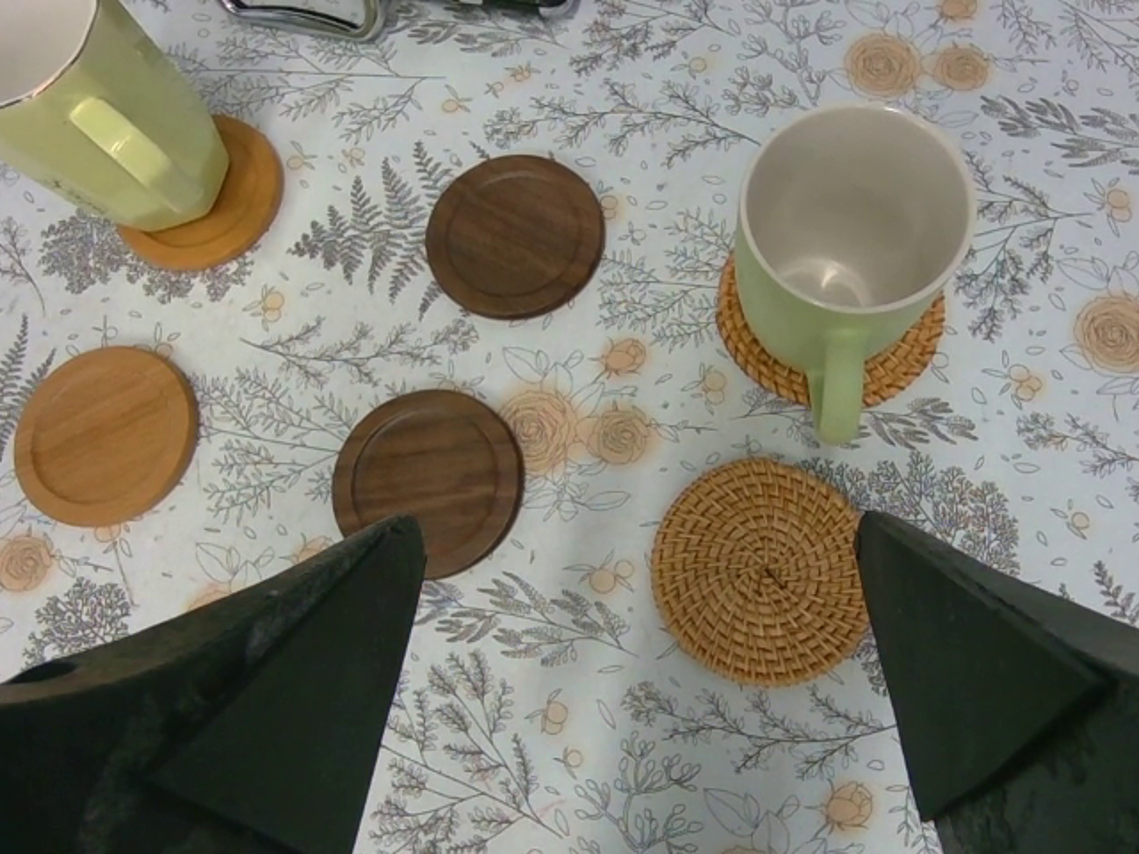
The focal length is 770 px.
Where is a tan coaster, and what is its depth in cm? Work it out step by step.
Pixel: (209, 241)
Edge pixels: (160, 267), (268, 141)
Size in the image = sqrt((268 - 160)**2 + (267 - 141)**2) = 166 px
True size ~ 8.6 cm
Distance from the camera = focal length * true size / size in the image = 770 * 8.6 / 166 = 39.9 cm
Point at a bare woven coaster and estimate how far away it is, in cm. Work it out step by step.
Pixel: (753, 555)
Edge pixels: (745, 459), (769, 686)
Size in the image = sqrt((769 - 745)**2 + (686 - 459)**2) = 228 px
True size ~ 9.9 cm
Distance from the camera = focal length * true size / size in the image = 770 * 9.9 / 228 = 33.4 cm
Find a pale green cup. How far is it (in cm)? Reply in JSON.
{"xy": [858, 196], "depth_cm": 31.1}
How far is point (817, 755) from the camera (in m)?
0.324
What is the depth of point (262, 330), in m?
0.387
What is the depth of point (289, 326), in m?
0.387
